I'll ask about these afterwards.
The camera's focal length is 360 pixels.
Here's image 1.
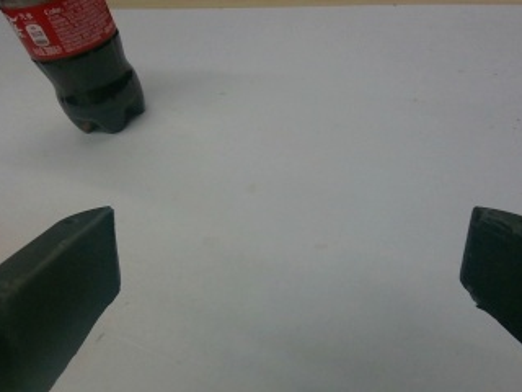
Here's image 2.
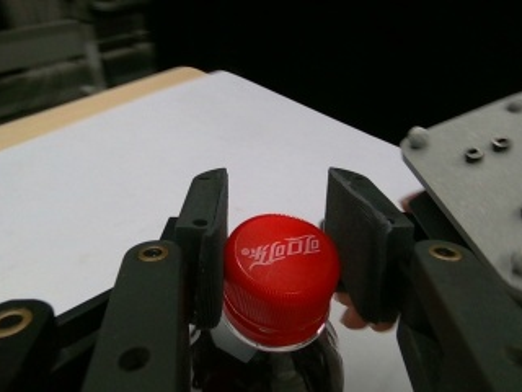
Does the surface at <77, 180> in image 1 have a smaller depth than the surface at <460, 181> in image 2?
No
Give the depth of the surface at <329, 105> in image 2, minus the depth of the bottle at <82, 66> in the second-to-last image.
32.3 inches
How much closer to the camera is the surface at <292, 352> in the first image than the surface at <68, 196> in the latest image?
8.7 inches
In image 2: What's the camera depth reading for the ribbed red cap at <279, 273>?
3.1 inches
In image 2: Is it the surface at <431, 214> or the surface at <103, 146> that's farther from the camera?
The surface at <103, 146>
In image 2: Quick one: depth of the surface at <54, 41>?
59.7 inches
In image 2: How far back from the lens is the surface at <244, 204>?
15.1 inches
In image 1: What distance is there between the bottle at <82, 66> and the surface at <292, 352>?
8.6 inches
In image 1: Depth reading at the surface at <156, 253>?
7.6 inches
